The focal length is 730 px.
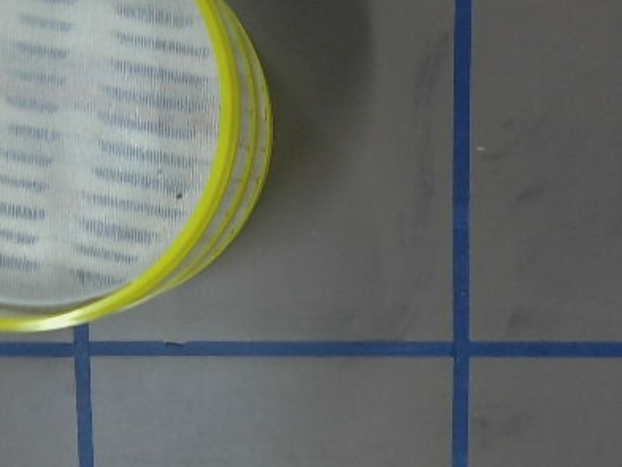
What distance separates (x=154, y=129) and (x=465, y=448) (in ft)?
0.890

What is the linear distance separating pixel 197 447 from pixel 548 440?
8.88 inches

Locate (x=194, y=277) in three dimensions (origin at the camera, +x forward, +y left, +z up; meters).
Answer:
(0.471, 0.074, -0.028)

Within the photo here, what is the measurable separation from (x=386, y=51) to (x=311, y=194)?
0.098 m

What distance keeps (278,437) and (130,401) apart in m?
0.100

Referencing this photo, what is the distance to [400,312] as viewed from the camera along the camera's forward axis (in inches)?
18.03

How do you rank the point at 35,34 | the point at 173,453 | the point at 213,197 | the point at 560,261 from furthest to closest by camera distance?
the point at 173,453
the point at 560,261
the point at 35,34
the point at 213,197

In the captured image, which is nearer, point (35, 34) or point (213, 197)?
point (213, 197)

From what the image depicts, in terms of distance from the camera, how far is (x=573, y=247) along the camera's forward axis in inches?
17.49

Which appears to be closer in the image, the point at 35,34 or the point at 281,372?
the point at 35,34

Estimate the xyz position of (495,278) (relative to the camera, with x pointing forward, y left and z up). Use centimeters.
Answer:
(45.1, -11.5, -2.8)

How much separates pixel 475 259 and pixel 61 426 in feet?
0.956

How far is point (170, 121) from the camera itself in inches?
14.92

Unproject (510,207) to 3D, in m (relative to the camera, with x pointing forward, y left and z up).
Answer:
(0.448, -0.123, 0.016)

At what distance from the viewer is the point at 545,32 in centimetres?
44.0

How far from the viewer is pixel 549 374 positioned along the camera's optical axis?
44.9 centimetres

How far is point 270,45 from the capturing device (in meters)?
0.459

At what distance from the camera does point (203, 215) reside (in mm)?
342

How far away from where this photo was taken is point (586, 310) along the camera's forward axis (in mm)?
445

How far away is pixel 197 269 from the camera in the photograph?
1.409 ft

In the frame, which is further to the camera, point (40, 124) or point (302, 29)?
point (302, 29)

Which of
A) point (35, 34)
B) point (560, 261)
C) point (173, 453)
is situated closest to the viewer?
point (35, 34)

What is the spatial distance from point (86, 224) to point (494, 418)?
0.270 m
